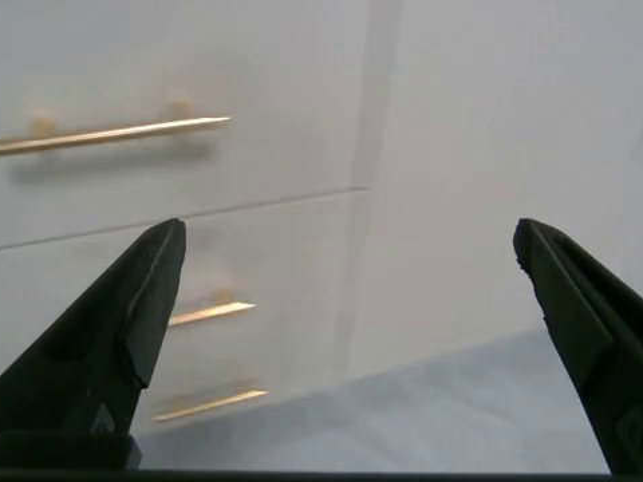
Input: Where along the depth axis is point (x=327, y=453), counting from the camera?
Output: 81.2 centimeters
Input: Check whether the distance from the camera to point (x=173, y=170) is below 60 centimeters.
Output: yes
Input: Tell me the distance from the camera to point (x=223, y=184).
Output: 42.4 centimeters
